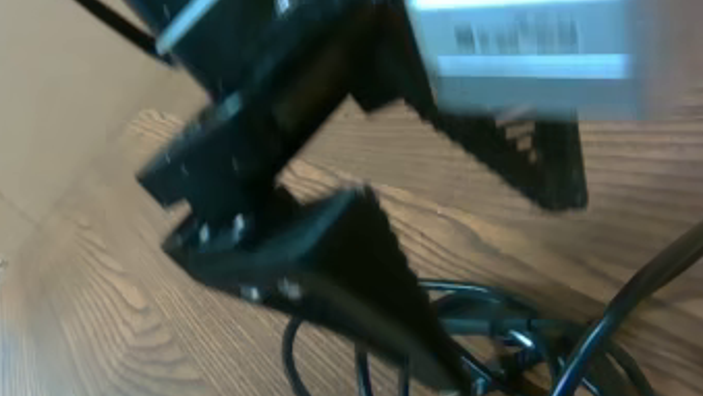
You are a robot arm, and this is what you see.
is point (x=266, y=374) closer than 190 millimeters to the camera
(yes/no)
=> No.
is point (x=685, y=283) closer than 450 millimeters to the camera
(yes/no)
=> Yes.
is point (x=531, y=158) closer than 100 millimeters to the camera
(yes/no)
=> No.
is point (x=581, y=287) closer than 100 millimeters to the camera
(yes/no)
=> No.
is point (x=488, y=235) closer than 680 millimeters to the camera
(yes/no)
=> Yes.
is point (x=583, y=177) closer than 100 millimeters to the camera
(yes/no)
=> No.
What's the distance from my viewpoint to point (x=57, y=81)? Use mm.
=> Depth: 890 millimeters.
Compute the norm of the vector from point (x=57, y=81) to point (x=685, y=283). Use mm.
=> Roughly 838 millimeters in a straight line.
